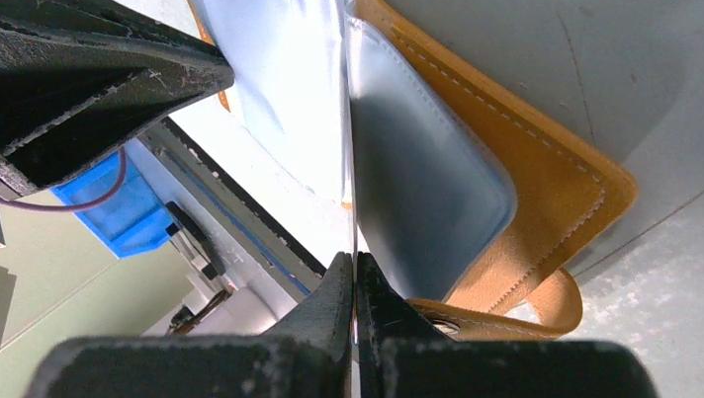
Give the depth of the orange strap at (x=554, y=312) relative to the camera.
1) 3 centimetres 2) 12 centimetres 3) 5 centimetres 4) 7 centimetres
2
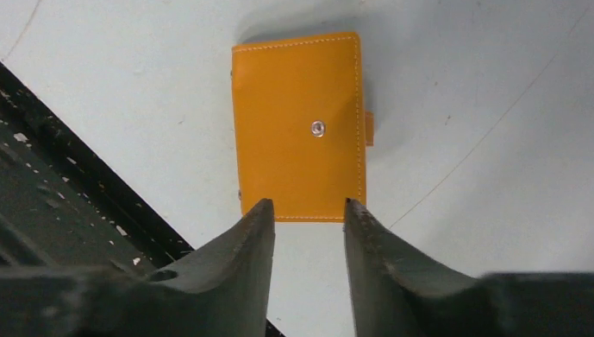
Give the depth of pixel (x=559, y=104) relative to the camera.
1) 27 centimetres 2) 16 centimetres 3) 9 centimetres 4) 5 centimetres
1
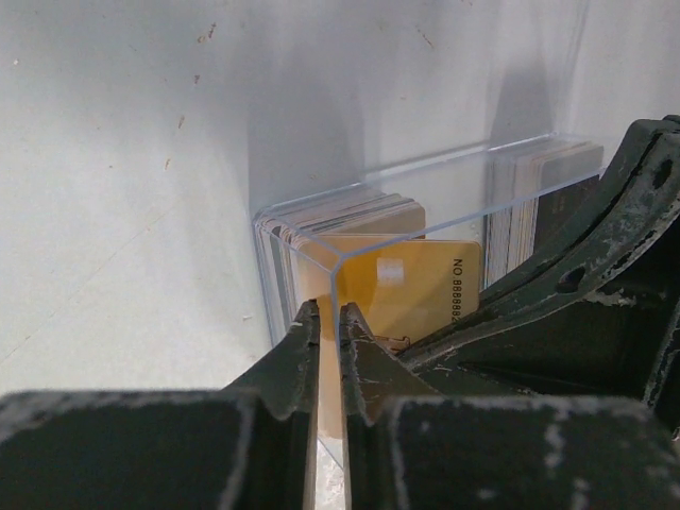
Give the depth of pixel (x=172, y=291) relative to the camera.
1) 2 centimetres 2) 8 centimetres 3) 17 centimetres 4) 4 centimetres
3
